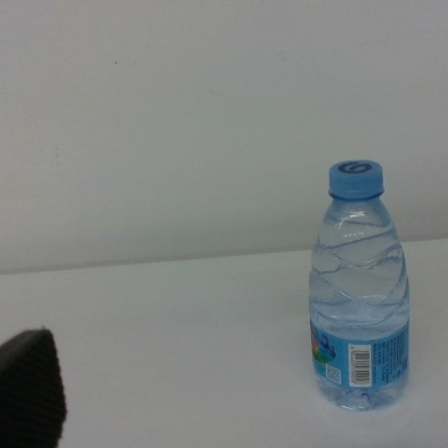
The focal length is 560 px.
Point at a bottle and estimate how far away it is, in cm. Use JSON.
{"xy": [359, 293], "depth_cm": 33.1}
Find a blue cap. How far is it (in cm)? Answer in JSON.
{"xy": [356, 174], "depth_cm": 31.3}
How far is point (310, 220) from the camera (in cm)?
64.9
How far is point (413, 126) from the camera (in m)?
0.601
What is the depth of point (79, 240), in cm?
66.0
